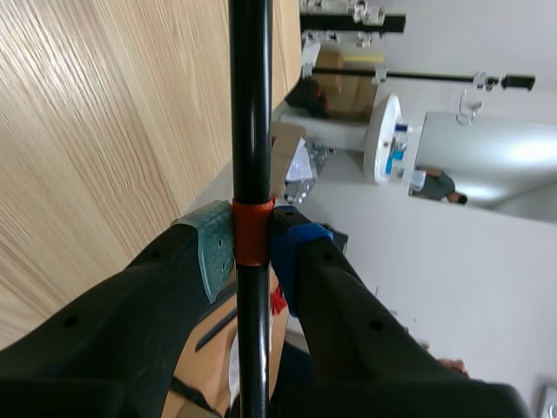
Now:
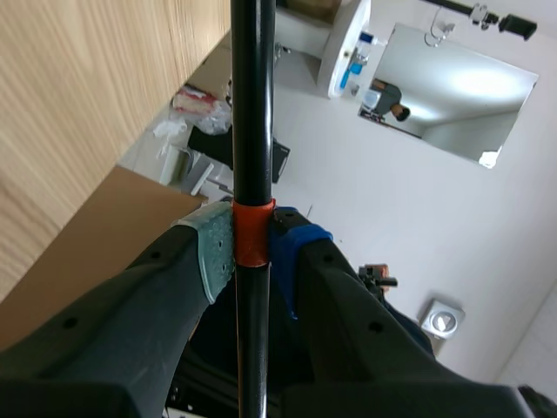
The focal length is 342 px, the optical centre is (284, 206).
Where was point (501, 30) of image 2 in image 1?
[504, 87]
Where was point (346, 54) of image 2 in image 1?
[386, 144]
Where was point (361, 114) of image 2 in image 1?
[412, 194]
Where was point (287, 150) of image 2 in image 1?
[346, 236]
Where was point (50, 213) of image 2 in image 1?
[176, 201]
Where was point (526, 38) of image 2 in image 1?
[529, 90]
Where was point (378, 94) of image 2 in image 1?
[423, 173]
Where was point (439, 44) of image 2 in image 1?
[472, 122]
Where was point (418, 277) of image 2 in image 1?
[516, 358]
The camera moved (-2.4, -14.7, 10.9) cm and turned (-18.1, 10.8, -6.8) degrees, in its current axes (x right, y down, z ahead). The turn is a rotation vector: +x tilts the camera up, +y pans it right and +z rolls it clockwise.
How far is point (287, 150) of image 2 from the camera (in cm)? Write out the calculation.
In image 1: (346, 236)
Lens distortion: small
Corrected for the turn = (346, 236) rotated by (18.1, -10.8, 6.8) degrees = (284, 130)
Parallax in y = 130 - 150 = -20 px
Pixels from centre = 130 - 206 = -76 px
Depth = (focal length * move down - pixels from centre * move ahead) / parallax = (342 * (-14.7) - (-76) * 10.9) / (-20) = (-5027.4 - (-828.4)) / (-20) = -4199 / (-20) = 209.9 cm
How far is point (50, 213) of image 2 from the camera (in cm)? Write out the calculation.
In image 1: (176, 201)
Lens distortion: small
Corrected for the turn = (176, 201) rotated by (18.1, -10.8, 6.8) degrees = (98, 64)
Parallax in y = 64 - 213 = -149 px
Pixels from centre = 64 - 206 = -142 px
Depth = (focal length * move down - pixels from centre * move ahead) / parallax = (342 * (-14.7) - (-142) * 10.9) / (-149) = (-5027.4 - (-1547.8)) / (-149) = -3479.6 / (-149) = 23.4 cm
